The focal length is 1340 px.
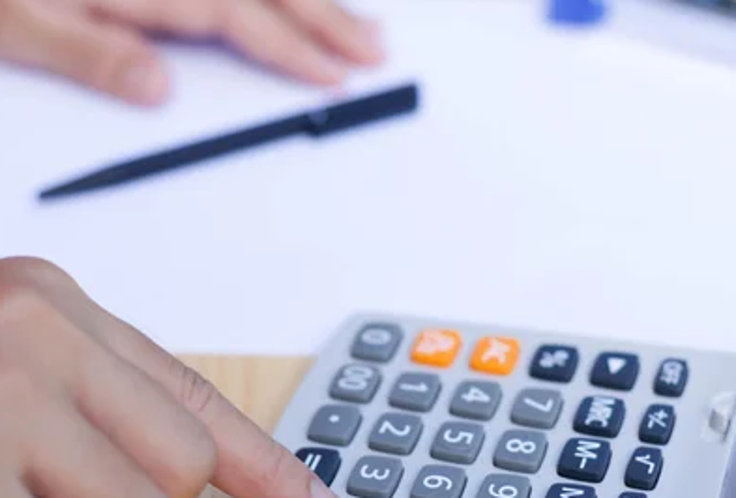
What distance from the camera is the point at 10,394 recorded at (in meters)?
0.35

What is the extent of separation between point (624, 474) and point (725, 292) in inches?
5.2

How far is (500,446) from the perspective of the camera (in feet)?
1.31

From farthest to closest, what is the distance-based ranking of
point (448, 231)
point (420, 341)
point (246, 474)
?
point (448, 231) → point (420, 341) → point (246, 474)

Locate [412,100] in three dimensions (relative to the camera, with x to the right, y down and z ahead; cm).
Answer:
(2, -7, 61)

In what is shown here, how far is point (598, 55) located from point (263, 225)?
21 cm

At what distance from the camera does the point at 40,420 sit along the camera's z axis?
0.35m

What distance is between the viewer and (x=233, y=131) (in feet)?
1.92

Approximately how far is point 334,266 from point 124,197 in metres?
0.10

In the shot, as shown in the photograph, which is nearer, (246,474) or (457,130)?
(246,474)

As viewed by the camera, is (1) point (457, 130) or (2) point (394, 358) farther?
(1) point (457, 130)

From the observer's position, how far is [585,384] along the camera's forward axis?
0.43 m

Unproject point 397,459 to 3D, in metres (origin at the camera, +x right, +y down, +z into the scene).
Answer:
(0.01, 0.06, 0.40)

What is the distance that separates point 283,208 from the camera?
0.55m

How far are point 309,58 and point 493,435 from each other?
28 cm

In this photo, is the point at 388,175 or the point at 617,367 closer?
the point at 617,367

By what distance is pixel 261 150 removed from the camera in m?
0.58

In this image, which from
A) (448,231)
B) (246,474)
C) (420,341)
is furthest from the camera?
(448,231)

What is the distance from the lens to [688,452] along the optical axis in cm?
40

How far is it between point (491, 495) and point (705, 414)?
0.08 metres

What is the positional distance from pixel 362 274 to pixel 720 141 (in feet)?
0.59

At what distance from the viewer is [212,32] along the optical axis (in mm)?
654

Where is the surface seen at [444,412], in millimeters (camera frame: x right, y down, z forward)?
(24, 51, 418)
